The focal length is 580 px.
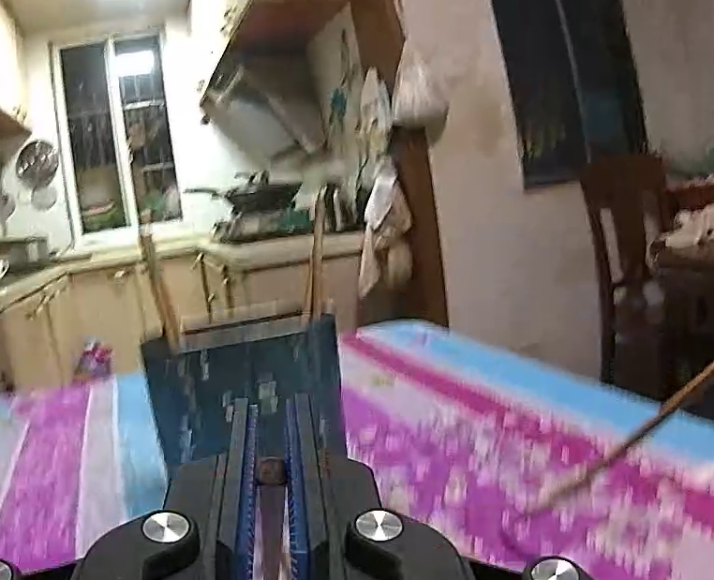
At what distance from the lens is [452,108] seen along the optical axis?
1745 millimetres

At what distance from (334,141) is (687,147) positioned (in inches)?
59.78

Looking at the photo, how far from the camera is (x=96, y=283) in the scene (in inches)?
119.34

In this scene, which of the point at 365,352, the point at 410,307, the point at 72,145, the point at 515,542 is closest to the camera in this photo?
the point at 515,542

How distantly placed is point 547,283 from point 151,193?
105.93 inches

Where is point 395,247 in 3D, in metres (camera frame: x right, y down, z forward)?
(0.122, -0.130, 1.796)

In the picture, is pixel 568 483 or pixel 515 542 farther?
pixel 568 483

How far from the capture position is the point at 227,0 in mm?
2099

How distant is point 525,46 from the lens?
6.293 ft

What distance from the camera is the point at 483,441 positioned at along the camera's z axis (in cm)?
49.4

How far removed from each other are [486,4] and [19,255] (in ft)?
8.532

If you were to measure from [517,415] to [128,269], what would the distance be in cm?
295.1

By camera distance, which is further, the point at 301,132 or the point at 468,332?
the point at 301,132

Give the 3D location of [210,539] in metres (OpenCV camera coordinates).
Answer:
(-0.021, 0.038, 0.080)

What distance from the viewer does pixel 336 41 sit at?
213.9cm

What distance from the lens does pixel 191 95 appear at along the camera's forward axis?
3549 millimetres

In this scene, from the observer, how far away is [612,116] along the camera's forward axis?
7.104ft
